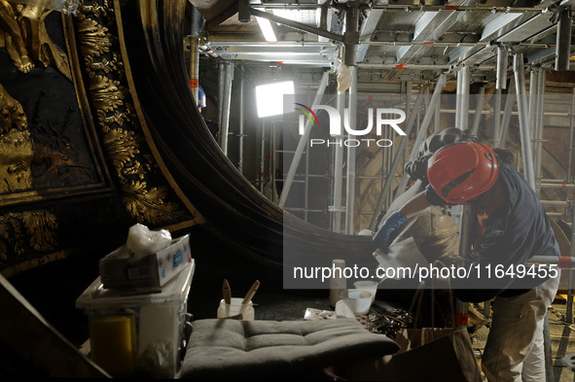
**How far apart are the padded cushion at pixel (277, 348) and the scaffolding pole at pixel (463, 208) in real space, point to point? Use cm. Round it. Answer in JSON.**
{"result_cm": 117}

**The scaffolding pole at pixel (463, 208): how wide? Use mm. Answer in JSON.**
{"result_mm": 52}

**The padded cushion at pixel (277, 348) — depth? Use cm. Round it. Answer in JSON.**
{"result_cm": 96}

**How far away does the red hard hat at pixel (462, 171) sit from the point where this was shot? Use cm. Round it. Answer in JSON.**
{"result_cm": 185}

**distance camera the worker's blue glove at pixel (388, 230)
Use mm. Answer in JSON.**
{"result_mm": 1864}

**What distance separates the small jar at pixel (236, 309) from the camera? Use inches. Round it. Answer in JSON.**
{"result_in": 50}

